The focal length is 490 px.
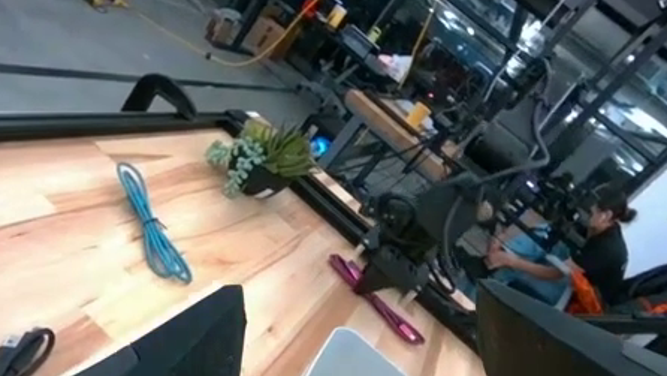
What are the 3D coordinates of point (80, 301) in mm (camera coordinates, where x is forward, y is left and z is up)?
(352, 191, -86)

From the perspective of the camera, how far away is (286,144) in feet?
2.114

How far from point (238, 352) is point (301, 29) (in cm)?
440.4

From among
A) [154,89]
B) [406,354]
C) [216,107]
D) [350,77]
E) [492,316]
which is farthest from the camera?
[350,77]

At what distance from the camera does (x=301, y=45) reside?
4520 millimetres

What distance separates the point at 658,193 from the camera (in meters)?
3.822

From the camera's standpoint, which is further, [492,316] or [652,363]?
[492,316]

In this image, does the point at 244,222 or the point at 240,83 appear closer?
the point at 244,222

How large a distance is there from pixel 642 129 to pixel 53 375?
4.582 m

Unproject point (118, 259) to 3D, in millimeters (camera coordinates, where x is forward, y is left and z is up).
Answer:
(413, 188, -63)

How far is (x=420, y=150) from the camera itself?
6.448ft

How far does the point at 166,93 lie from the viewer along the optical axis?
69.6 cm

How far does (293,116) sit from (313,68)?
30.58 inches

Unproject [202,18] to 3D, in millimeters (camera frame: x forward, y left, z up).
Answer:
(4677, 1255, 1611)

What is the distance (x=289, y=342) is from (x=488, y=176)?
0.947 ft

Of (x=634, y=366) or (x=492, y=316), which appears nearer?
(x=634, y=366)

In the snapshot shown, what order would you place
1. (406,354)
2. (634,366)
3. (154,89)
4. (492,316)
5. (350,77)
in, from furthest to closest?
(350,77)
(154,89)
(406,354)
(492,316)
(634,366)

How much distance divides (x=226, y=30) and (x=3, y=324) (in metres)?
4.267

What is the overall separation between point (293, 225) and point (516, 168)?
0.308m

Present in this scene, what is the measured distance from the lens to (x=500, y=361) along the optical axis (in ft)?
0.301

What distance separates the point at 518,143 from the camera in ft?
1.878

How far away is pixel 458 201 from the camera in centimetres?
52.9

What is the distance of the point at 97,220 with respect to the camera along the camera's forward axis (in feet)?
1.426
